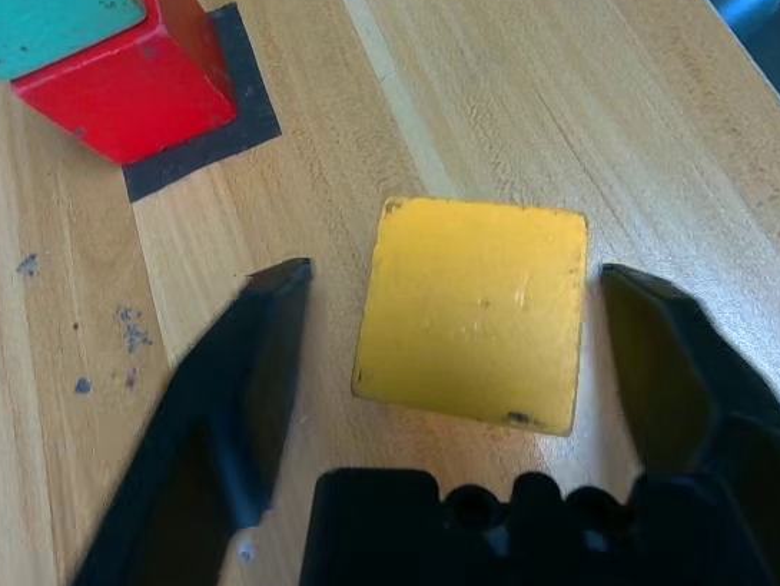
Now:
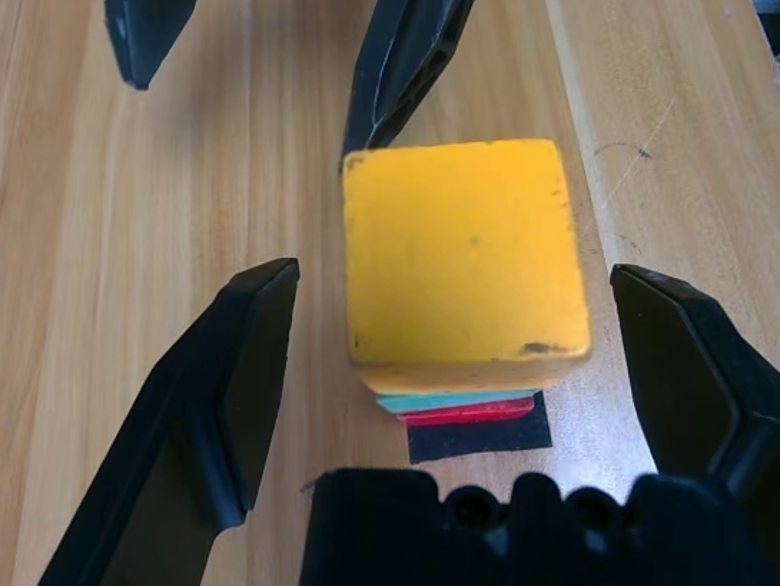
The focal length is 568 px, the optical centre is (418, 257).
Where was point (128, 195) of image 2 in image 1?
out of view
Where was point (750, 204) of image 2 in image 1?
out of view
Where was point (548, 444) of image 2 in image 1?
[273, 135]
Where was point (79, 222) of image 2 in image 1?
out of view
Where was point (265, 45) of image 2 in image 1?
out of view
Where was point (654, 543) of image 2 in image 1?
on the gripper
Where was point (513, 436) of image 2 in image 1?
[233, 141]
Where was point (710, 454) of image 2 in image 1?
on the gripper
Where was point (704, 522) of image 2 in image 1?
on the gripper
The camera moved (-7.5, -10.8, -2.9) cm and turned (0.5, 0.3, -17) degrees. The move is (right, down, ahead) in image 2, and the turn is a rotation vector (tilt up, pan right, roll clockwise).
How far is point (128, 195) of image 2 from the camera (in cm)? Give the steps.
Same point in image 1: out of view, so can't triangulate
Depth ≈ 23.6 cm
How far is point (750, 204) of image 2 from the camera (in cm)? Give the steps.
Same point in image 1: out of view, so can't triangulate
Depth ≈ 21.8 cm
